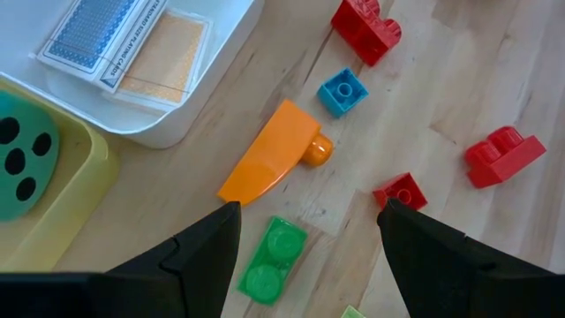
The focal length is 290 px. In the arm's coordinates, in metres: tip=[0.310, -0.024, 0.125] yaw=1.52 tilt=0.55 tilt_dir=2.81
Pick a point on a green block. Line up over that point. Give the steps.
Green block: pixel (283, 241)
Where the gripper would land: (270, 213)
Gap right in the image ≈ 0.007 m
Gap up in the image ≈ -0.021 m
Image right, in the arm's axes = (cos(yaw), sin(yaw)) = (cos(1.52), sin(1.52)) = (0.051, 0.999)
Image up, in the arm's axes = (-sin(yaw), cos(yaw)) = (-0.999, 0.051)
Move = gap right × image right + gap up × image up = 0.007 × (0.051, 0.999) + (-0.021) × (-0.999, 0.051) = (0.021, 0.006) m
Goal = tip + move = (0.310, -0.024) + (0.021, 0.006) = (0.331, -0.018) m
Length of the move = √(0.021² + 0.006²) = 0.022 m
Lined up before moving (within 0.02 m)? 0.022 ≥ 0.02, so no
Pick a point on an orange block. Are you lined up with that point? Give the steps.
Orange block: pixel (289, 142)
Where the gripper would land: (270, 213)
Gap right in the image ≈ 0.011 m
Gap up in the image ≈ 0.055 m
Image right, in the arm's axes = (cos(yaw), sin(yaw)) = (cos(1.52), sin(1.52)) = (0.051, 0.999)
Image up, in the arm's axes = (-sin(yaw), cos(yaw)) = (-0.999, 0.051)
Move = gap right × image right + gap up × image up = 0.011 × (0.051, 0.999) + 0.055 × (-0.999, 0.051) = (-0.054, 0.014) m
Goal = tip + move = (0.310, -0.024) + (-0.054, 0.014) = (0.256, -0.010) m
Length of the move = √((-0.054)² + 0.014²) = 0.056 m
Lined up (within 0.02 m)? 0.056 ≥ 0.02, so no
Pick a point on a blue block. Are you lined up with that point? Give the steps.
Blue block: pixel (342, 92)
Where the gripper would land: (270, 213)
Gap right in the image ≈ 0.064 m
Gap up in the image ≈ 0.109 m
Image right, in the arm's axes = (cos(yaw), sin(yaw)) = (cos(1.52), sin(1.52)) = (0.051, 0.999)
Image up, in the arm's axes = (-sin(yaw), cos(yaw)) = (-0.999, 0.051)
Move = gap right × image right + gap up × image up = 0.064 × (0.051, 0.999) + 0.109 × (-0.999, 0.051) = (-0.106, 0.069) m
Goal = tip + move = (0.310, -0.024) + (-0.106, 0.069) = (0.204, 0.045) m
Length of the move = √((-0.106)² + 0.069²) = 0.126 m
Lined up (within 0.02 m)? 0.126 ≥ 0.02, so no
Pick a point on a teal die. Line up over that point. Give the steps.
Teal die: pixel (28, 128)
Where the gripper would land: (270, 213)
Gap right in the image ≈ -0.165 m
Gap up in the image ≈ 0.054 m
Image right, in the arm's axes = (cos(yaw), sin(yaw)) = (cos(1.52), sin(1.52)) = (0.051, 0.999)
Image up, in the arm's axes = (-sin(yaw), cos(yaw)) = (-0.999, 0.051)
Move = gap right × image right + gap up × image up = -0.165 × (0.051, 0.999) + 0.054 × (-0.999, 0.051) = (-0.062, -0.162) m
Goal = tip + move = (0.310, -0.024) + (-0.062, -0.162) = (0.248, -0.186) m
Length of the move = √((-0.062)² + (-0.162)²) = 0.173 m
Lined up before moving (within 0.02 m)? 0.173 ≥ 0.02, so no
